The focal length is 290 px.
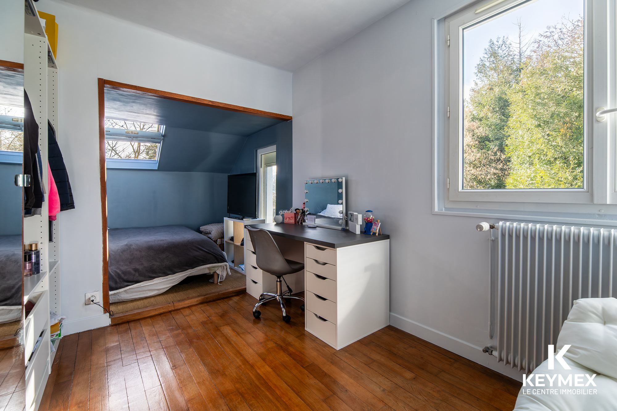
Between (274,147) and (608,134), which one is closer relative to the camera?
(608,134)

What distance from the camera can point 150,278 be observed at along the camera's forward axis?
3.07 m

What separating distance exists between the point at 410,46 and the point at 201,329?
9.45 feet

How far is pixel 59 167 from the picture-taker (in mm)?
2146

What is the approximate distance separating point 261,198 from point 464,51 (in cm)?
331

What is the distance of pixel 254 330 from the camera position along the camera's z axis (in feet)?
7.95

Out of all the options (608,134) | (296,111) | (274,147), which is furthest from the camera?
(274,147)

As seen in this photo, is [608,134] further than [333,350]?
No

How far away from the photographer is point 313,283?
2.32 metres

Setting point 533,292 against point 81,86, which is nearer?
point 533,292

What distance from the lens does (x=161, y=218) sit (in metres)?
5.23

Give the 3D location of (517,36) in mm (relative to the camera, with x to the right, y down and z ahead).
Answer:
(1299, -1051, 1791)

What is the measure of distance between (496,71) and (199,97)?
257cm

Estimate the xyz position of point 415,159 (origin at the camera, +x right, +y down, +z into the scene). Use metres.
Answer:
(0.84, -0.36, 2.26)

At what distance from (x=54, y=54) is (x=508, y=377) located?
12.6ft

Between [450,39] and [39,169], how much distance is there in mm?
2769

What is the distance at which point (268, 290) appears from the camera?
3053 millimetres

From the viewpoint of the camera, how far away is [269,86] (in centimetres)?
346

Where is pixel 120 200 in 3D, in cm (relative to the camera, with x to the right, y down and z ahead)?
(-317, -8, 487)

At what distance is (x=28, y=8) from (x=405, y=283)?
9.82 ft

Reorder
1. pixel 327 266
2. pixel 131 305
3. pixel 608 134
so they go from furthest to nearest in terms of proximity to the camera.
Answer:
1. pixel 131 305
2. pixel 327 266
3. pixel 608 134

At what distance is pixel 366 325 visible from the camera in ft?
7.54

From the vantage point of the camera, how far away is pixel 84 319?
2.39 metres
